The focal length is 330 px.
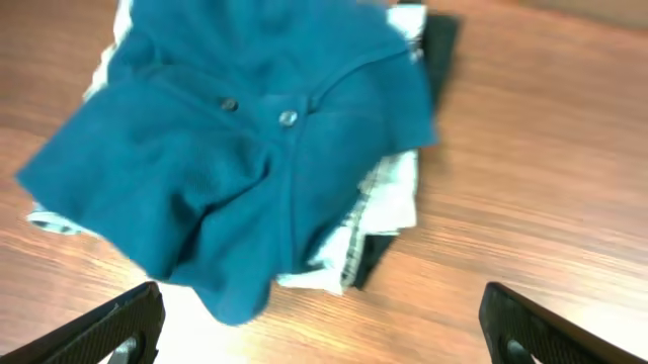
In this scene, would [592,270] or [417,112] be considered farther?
[592,270]

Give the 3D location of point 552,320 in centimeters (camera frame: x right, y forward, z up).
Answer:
(4.9, 6.9, -2.9)

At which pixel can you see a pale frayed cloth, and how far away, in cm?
[390, 197], 24.7 cm

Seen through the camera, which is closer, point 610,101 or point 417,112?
point 417,112

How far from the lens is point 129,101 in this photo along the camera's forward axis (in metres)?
0.218

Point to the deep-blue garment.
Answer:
[233,152]

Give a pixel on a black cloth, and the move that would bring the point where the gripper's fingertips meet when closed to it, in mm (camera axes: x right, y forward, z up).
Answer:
[439, 40], offset (100, 185, 156)

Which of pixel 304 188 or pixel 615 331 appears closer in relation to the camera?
pixel 304 188

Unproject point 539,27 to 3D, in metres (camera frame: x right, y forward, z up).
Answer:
(0.222, 0.337, 0.161)

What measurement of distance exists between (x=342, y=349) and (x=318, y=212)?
6.14 inches

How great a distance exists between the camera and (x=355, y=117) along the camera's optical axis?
0.671ft

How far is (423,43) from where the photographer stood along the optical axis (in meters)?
0.280

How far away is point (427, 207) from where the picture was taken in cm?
30.8

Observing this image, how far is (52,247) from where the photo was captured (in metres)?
0.308

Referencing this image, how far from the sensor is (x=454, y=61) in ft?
1.091

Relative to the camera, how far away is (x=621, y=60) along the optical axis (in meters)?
0.329

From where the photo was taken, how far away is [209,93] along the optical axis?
231 mm

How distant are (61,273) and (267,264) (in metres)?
0.237

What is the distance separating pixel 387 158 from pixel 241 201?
117mm

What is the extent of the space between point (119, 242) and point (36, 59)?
28.7 cm
